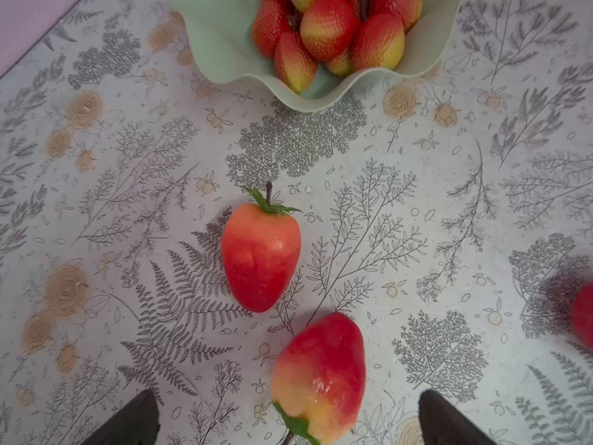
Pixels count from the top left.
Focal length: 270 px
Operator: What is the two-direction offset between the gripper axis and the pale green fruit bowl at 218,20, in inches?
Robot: 2.4 inches left; 5.8 inches up
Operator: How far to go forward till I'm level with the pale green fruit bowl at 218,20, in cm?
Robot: 22.7 centimeters
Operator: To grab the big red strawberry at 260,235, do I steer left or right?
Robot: left
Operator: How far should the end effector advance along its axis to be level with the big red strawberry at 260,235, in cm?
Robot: 10.1 centimeters
